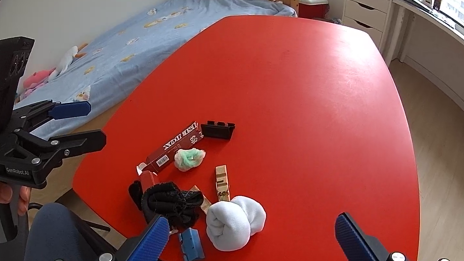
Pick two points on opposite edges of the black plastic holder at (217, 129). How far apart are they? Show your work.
True size ≈ 4.4 cm
Opposite edges: (200, 128), (233, 132)
Size in the image = √((233 - 200)² + (132 - 128)²) = 33 px
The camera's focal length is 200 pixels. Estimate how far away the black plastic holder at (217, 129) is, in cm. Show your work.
Distance = focal length · true size / size in the image = 200 · 4.4 / 33 = 26.7 cm
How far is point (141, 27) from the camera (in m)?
0.967
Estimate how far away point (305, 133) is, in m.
0.255
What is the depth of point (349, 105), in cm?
28.0
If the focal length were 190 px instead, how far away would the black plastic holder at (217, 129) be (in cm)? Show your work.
Distance = focal length · true size / size in the image = 190 · 4.4 / 33 = 25.3 cm
